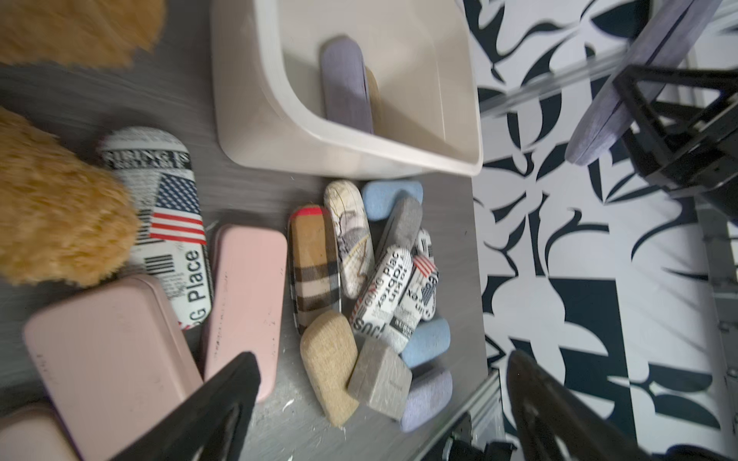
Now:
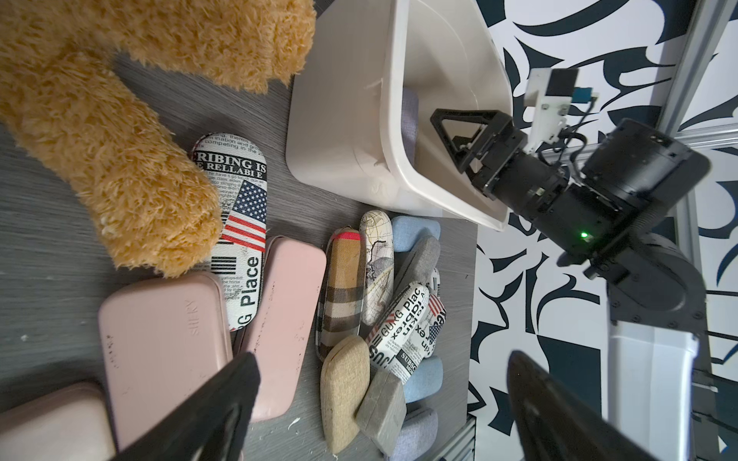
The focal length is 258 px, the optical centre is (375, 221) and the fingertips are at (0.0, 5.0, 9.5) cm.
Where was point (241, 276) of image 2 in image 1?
[182, 272]
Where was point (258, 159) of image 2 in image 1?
[175, 148]
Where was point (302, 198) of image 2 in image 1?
[251, 183]
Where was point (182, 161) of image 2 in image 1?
[61, 162]
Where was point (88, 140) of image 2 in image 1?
out of view
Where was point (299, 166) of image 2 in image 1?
[235, 149]
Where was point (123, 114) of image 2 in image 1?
out of view
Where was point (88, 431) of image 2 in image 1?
[46, 445]
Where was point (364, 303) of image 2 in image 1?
[341, 277]
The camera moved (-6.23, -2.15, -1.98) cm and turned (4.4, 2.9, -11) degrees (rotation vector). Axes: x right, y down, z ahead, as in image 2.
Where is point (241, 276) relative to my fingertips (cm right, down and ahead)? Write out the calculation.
Same point in image 1: (182, 272)
Lens distortion: small
With the camera's turn undone = (182, 272) rotated by (-4.4, -2.9, 11) degrees = (150, 254)
Shift in x = 150 − 241 = -91 px
Pixels from centre = 150 − 375 = -225 px
Depth = (focal length × move right − pixels from centre × move ahead) / shift = (258 × (-6.23) − (-225) × (-1.98)) / (-91) = (-1607.34 − 445.5) / (-91) = -2052.84 / (-91) = 22.6 cm
Right of the camera ≈ -11.8 cm
Down from the camera ≈ 4.5 cm
From the fingertips = (right, down, depth) − fingertips = (-11.8, 4.5, 22.6) − (0.0, 5.0, 9.5) = (-11.8, -0.5, 13.1) cm
Would the fingertips close on that exact spot? no
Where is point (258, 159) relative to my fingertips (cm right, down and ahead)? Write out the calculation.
Same point in image 1: (175, 148)
Lens distortion: small
With the camera's turn undone = (175, 148) rotated by (-4.4, -2.9, 11) degrees = (175, 128)
Shift in x = 175 − 258 = -83 px
Pixels from centre = 175 − 375 = -200 px
Depth = (focal length × move right − pixels from centre × move ahead) / shift = (258 × (-6.23) − (-200) × (-1.98)) / (-83) = (-1607.34 − 396) / (-83) = -2003.34 / (-83) = 24.1 cm
Right of the camera ≈ -11.1 cm
Down from the camera ≈ -5.5 cm
From the fingertips = (right, down, depth) − fingertips = (-11.1, -5.5, 24.1) − (0.0, 5.0, 9.5) = (-11.1, -10.5, 14.6) cm
Would the fingertips close on that exact spot? no
